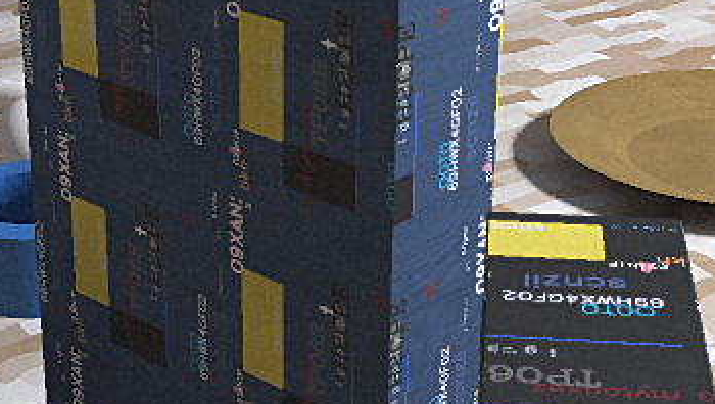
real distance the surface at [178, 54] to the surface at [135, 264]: 10 centimeters
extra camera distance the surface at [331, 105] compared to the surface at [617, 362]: 17 centimeters
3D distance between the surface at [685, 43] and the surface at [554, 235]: 90 centimeters
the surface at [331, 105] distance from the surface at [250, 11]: 5 centimeters
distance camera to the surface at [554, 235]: 54 centimeters
